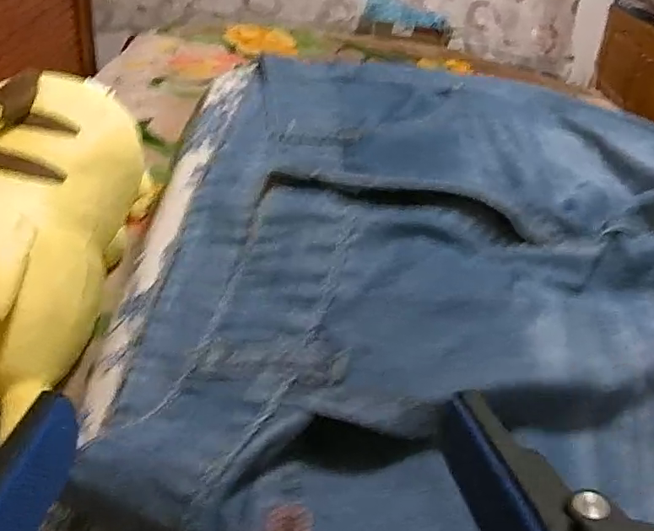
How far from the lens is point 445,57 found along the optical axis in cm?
139.4

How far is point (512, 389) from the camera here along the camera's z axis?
0.166m

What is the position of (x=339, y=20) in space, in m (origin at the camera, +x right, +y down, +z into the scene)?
(0.073, -0.987, 1.961)

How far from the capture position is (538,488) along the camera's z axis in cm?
7.6

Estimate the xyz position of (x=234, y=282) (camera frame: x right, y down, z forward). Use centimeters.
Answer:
(-3.9, 0.7, 21.7)

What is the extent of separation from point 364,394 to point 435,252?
8.3cm

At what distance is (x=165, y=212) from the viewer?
27.4 centimetres

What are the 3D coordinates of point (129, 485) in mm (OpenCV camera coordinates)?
(-55, 64, 134)

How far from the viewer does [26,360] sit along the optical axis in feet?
1.235

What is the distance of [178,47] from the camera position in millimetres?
1144

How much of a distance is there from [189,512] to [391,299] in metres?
0.106

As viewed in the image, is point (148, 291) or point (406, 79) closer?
point (148, 291)

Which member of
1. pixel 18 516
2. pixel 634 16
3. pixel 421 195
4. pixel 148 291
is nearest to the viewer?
pixel 18 516

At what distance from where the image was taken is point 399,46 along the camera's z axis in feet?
4.636

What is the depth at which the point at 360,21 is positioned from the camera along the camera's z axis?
1.952m

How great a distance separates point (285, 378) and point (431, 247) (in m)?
0.094

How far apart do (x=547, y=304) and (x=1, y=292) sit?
1.156ft

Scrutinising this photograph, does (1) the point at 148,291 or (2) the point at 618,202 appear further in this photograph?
(2) the point at 618,202

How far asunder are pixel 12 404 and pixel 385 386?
1.129 ft

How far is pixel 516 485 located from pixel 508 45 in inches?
90.60

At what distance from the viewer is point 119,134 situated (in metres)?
0.535

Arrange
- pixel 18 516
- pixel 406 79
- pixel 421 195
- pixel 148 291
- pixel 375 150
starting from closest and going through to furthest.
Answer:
pixel 18 516 < pixel 148 291 < pixel 421 195 < pixel 375 150 < pixel 406 79

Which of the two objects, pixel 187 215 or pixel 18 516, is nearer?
pixel 18 516
